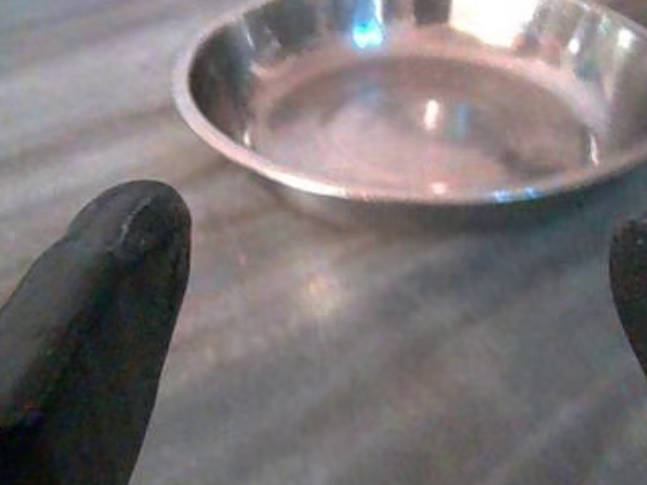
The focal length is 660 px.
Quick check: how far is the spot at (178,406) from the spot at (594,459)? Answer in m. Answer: Approximately 0.083 metres.
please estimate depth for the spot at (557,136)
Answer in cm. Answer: Approximately 20.7 centimetres.
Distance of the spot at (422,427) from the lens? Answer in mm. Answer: Approximately 133 millimetres.
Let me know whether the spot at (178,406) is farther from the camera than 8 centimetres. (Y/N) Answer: Y.
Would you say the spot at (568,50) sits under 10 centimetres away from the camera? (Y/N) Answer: N.
